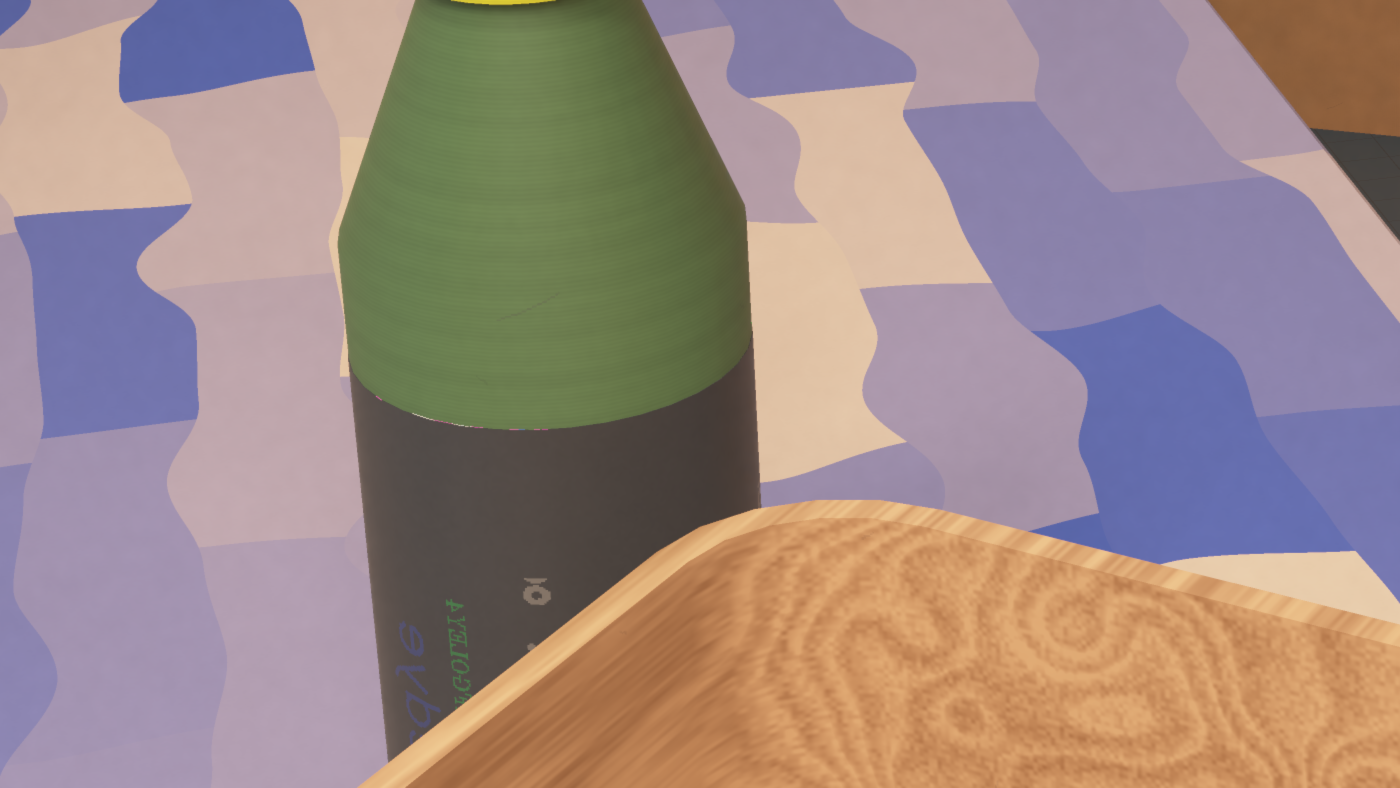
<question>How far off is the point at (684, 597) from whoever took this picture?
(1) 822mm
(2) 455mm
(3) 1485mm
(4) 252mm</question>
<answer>2</answer>
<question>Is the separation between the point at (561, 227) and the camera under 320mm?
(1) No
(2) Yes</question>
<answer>1</answer>
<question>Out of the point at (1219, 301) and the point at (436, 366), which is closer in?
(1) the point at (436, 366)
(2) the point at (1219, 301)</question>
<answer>1</answer>
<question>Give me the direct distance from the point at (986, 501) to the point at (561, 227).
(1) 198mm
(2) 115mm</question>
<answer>1</answer>
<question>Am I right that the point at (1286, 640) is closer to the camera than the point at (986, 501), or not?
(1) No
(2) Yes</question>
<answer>2</answer>
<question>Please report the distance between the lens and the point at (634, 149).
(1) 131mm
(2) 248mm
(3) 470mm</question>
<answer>3</answer>
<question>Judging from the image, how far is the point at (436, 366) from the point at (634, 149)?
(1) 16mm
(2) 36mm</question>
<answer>2</answer>
